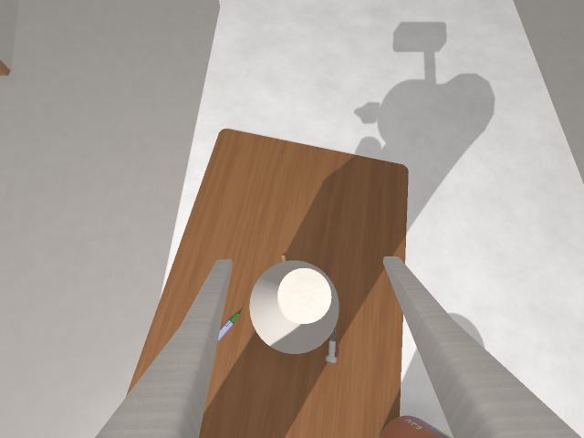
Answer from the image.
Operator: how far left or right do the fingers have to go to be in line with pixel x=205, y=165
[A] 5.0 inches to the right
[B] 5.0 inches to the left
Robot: B
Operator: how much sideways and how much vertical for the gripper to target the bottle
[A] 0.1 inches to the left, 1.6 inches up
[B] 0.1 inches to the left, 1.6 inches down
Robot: B
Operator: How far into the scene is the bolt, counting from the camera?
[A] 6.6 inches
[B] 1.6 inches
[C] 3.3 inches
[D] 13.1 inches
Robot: D
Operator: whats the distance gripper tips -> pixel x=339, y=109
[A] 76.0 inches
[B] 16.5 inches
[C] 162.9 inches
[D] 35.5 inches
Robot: B
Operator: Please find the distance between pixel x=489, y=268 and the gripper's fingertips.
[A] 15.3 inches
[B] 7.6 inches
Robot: A
